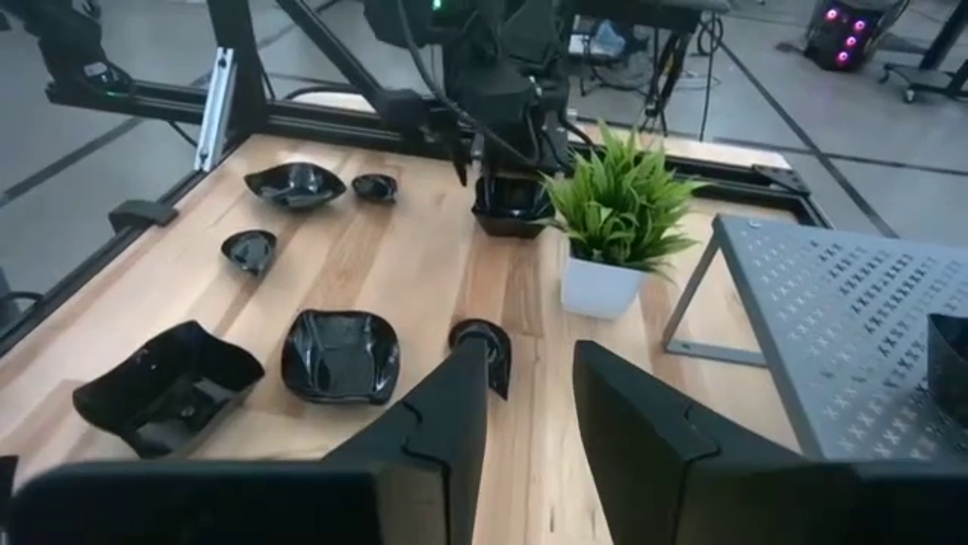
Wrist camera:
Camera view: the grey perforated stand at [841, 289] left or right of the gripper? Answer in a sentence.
The grey perforated stand at [841, 289] is positioned to the gripper's right.
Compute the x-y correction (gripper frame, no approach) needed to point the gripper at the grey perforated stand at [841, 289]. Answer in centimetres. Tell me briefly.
It's 21.1 cm right and 5.8 cm down.
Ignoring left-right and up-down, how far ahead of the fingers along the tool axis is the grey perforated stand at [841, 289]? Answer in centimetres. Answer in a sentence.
The gripper's remaining advance to be level with the grey perforated stand at [841, 289] is 18.3 cm.
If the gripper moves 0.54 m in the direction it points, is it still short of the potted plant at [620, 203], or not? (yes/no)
No.
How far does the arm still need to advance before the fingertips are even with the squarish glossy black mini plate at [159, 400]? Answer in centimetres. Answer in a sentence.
Only counting the approach direction, the squarish glossy black mini plate at [159, 400] is forward of the fingertip plane by 18.9 cm.
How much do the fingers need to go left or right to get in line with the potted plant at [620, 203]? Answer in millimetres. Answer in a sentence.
Relative to the jaws, the side-to-side position of the potted plant at [620, 203] is 95 mm right.
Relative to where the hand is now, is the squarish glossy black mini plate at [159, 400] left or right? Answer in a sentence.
To bring the tool in line with the squarish glossy black mini plate at [159, 400], nudge it left.
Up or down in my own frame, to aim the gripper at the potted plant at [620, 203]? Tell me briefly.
Move down.
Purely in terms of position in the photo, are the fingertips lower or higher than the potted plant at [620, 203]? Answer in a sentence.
In the photo, the fingertips appear lower than the potted plant at [620, 203].
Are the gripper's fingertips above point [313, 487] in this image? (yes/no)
Yes.
